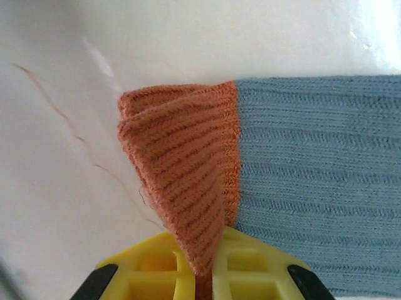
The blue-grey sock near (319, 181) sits 9 centimeters from the camera.
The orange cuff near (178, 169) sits 7 centimeters from the camera.
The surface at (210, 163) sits 8 centimeters from the camera.
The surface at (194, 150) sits 7 centimeters from the camera.
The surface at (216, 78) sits 9 centimeters from the camera.
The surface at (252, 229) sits 9 centimeters from the camera.
